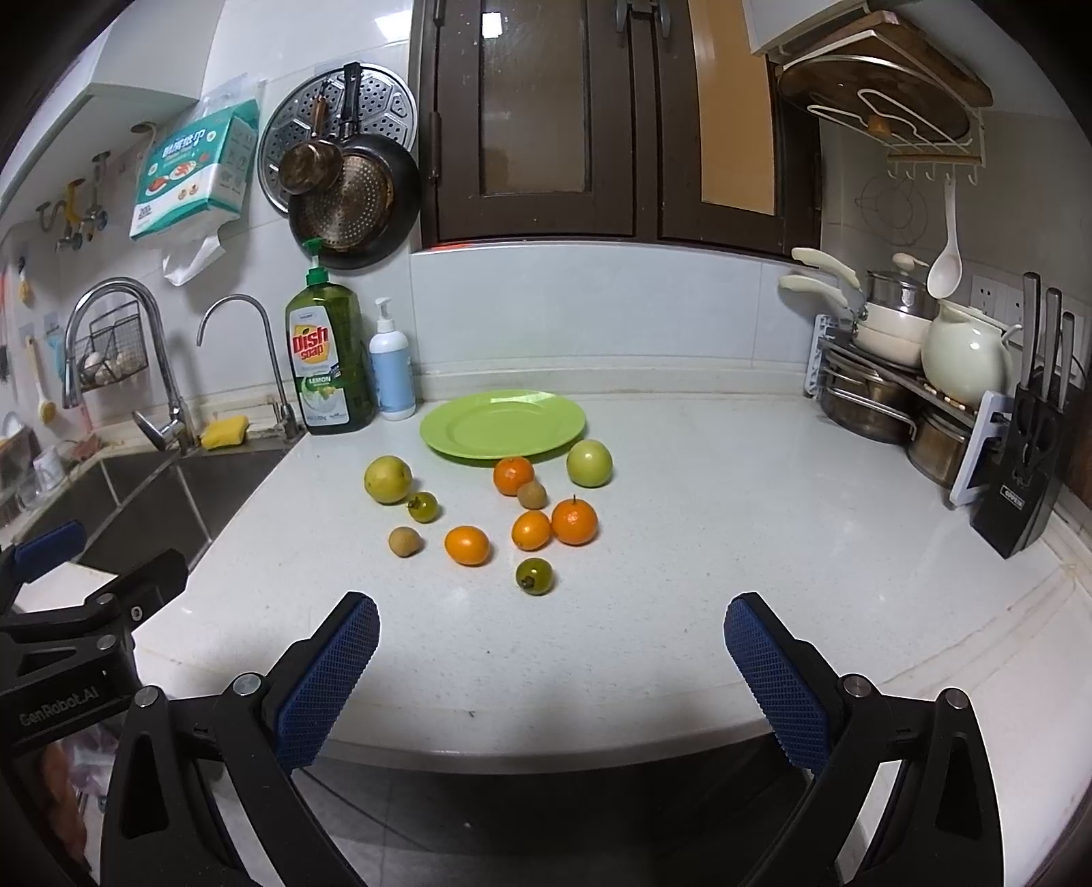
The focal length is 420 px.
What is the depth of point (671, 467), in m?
0.480
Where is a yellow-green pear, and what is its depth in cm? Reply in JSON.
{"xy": [388, 480], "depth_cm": 39.9}
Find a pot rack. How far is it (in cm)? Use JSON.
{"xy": [901, 383], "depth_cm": 45.3}
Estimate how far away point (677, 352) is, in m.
0.683
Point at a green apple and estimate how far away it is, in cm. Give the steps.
Pixel: (589, 462)
Edges: (589, 439), (589, 488)
Size in the image = 488 - 439 = 49 px
Real size ≈ 5.0 cm
Distance = focal length * real size / size in the image = 420 * 5.0 / 49 = 42.9 cm
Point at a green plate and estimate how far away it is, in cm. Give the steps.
Pixel: (504, 425)
Edges: (422, 438), (584, 413)
Size in the image = sqrt((584 - 422)^2 + (438 - 413)^2) = 164 px
Real size ≈ 21.9 cm
Distance = focal length * real size / size in the image = 420 * 21.9 / 164 = 56.1 cm
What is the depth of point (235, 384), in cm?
64.1
